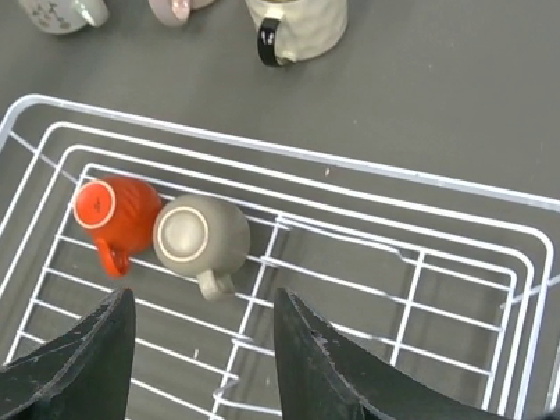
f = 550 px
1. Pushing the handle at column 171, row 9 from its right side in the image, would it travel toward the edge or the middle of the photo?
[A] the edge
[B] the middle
[A] the edge
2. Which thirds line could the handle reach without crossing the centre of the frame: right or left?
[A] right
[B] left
[B] left
